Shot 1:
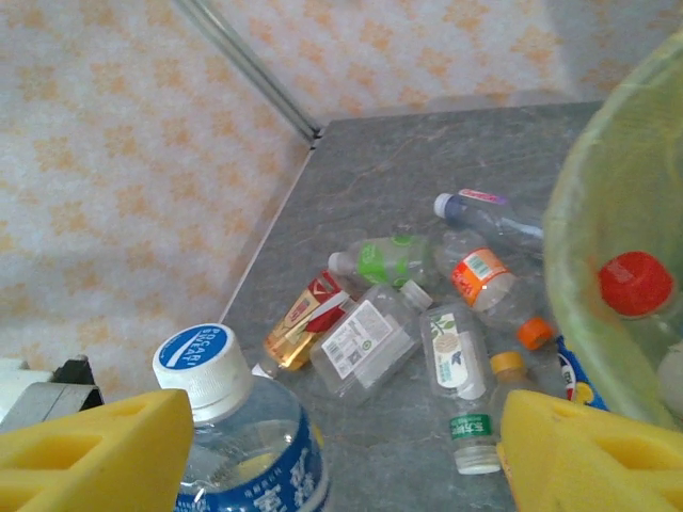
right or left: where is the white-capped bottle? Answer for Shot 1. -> right
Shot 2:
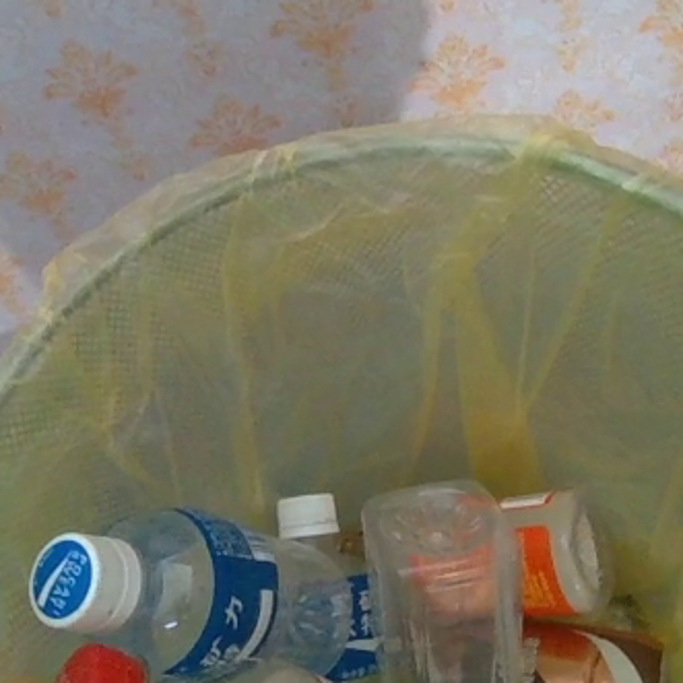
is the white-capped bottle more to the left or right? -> left
